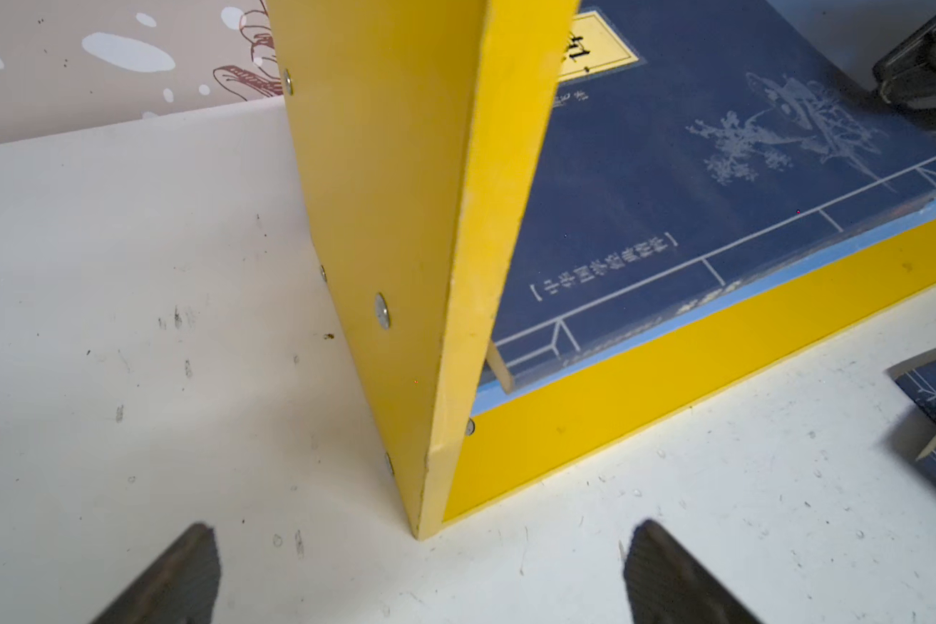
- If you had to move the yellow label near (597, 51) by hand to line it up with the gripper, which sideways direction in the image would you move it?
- Left
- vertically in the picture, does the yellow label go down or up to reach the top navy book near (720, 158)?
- Down
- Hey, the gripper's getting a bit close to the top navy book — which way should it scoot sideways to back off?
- Left
